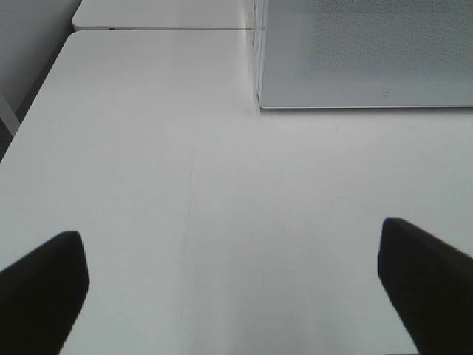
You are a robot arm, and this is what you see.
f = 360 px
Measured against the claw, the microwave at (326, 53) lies right.
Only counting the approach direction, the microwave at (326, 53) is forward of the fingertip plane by 38.3 cm.
